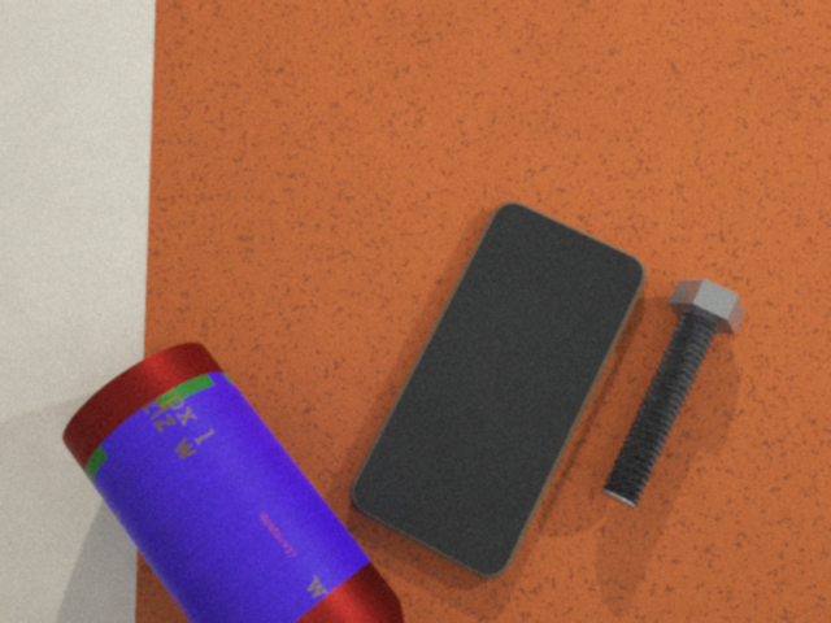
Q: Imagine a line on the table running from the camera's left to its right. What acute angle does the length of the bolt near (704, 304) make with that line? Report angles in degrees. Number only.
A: 63
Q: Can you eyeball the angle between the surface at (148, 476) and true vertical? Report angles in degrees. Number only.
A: 77
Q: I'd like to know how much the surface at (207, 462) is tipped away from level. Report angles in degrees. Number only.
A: 21
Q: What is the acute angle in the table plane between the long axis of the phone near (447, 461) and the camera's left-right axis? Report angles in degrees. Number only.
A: 63
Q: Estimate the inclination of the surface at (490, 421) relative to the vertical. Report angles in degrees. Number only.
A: 90
